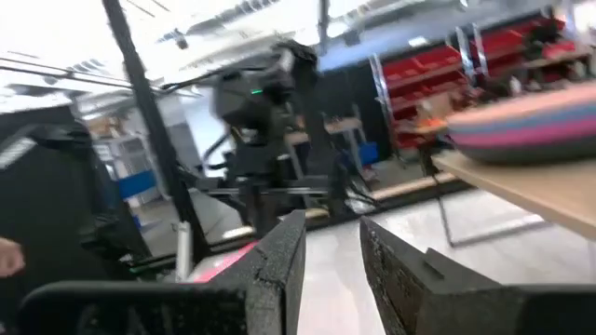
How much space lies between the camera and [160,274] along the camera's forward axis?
28.86 inches

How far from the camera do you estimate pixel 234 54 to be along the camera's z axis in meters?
3.964

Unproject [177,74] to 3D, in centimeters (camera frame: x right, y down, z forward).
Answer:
(-166.5, -126.1, 404.7)

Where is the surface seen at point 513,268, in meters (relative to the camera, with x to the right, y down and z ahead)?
(0.268, 0.126, 0.370)

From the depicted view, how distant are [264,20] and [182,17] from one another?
0.949 m

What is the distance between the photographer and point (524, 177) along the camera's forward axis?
264mm

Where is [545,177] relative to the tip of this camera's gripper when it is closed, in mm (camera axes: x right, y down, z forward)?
(198, -10, 142)

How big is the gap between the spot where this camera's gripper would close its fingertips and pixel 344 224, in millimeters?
572

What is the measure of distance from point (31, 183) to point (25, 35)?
224.0cm

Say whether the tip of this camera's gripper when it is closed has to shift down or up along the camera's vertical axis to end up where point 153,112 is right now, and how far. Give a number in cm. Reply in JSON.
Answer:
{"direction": "up", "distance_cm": 14.2}

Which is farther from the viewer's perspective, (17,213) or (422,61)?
(422,61)

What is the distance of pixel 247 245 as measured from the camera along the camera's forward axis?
704 millimetres

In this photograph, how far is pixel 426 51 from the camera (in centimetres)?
360.3

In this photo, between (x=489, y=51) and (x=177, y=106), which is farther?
(x=177, y=106)

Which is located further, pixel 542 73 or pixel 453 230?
pixel 542 73

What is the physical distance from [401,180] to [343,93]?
1.280 meters

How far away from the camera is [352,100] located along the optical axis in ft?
11.674

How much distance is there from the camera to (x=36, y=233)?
4.820 ft

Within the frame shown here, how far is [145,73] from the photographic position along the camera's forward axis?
663mm

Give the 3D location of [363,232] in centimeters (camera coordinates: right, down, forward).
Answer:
(2.1, 2.1, 9.7)

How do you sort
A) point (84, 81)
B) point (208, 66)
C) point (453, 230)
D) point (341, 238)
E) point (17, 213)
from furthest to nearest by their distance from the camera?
point (208, 66) > point (84, 81) > point (17, 213) > point (341, 238) > point (453, 230)

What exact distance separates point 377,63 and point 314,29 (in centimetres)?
98.2

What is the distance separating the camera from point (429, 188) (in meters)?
0.699

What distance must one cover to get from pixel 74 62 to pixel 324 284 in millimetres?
3965

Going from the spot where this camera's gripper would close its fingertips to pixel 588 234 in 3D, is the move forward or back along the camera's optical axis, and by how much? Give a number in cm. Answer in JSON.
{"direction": "forward", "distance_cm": 6.7}

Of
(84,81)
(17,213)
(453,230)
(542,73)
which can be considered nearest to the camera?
(453,230)

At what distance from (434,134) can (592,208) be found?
2947mm
